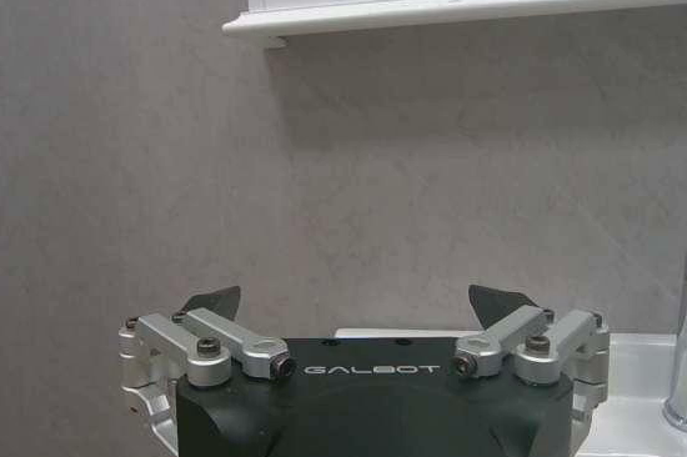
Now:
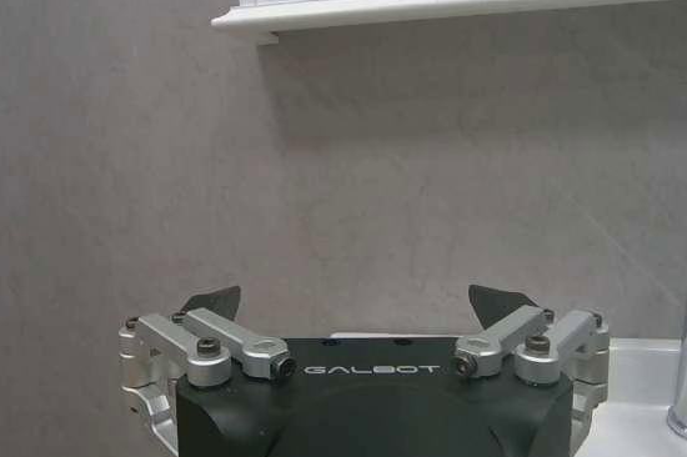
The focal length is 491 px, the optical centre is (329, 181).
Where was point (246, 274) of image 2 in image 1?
[254, 272]
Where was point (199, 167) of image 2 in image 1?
[207, 168]
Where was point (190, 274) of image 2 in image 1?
[198, 271]
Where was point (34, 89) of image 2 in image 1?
[47, 91]
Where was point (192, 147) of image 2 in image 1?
[201, 148]
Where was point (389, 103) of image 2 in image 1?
[393, 104]
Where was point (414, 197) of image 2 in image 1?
[417, 197]
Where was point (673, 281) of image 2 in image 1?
[670, 278]
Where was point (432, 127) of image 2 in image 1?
[435, 129]
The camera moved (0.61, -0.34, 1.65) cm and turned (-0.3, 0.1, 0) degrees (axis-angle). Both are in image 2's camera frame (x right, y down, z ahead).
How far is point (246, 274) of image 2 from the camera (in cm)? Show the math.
Match in image 1: (254, 272)
Lens distortion: small
Without the rotation = (254, 272) rotated by (0.3, -0.1, 0) degrees = (253, 269)
Disparity in x = 253 - 246 = 7 px, too small to triangulate
Depth: about 63.0 cm
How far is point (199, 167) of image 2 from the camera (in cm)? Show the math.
Match in image 1: (207, 168)
Lens distortion: small
Without the rotation = (207, 168) rotated by (0.3, -0.1, 0) degrees = (206, 165)
Disparity in x = 206 - 199 = 7 px, too small to triangulate
Depth: about 61.7 cm
